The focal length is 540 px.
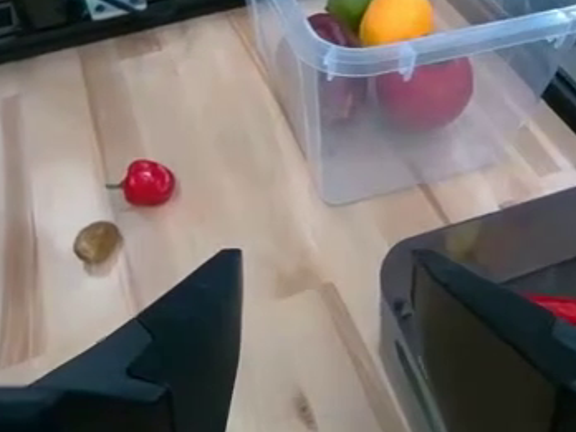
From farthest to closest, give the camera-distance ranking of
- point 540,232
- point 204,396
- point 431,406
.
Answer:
point 540,232 > point 431,406 > point 204,396

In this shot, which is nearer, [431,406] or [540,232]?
[431,406]

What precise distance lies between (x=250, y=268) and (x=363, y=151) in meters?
0.105

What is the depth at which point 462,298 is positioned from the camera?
0.084 meters

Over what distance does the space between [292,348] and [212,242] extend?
9.1 cm

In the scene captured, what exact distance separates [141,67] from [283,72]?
15.4 centimetres

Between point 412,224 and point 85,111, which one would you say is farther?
point 85,111

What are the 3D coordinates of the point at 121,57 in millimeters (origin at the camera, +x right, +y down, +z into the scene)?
(-148, -142, 472)

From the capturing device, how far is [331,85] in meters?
0.274

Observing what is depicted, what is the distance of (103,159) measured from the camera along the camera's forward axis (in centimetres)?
40.6

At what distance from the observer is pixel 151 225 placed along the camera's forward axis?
37.2cm

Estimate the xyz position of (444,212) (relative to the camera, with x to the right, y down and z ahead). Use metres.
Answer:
(0.110, -0.003, 0.377)

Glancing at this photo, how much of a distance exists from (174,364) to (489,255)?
0.276 meters

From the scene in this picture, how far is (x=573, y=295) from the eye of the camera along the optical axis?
33.9cm

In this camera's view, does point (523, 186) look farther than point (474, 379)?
Yes

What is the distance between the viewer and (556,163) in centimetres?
40.0

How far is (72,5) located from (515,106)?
38.0cm

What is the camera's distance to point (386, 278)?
0.262m

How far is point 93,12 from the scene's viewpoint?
47.1cm

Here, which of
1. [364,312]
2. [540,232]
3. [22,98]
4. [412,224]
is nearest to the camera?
[540,232]

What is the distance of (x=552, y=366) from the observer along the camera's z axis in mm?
64

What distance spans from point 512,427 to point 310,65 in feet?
0.699

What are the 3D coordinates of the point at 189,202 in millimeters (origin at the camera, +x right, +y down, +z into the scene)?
(-70, -10, 383)
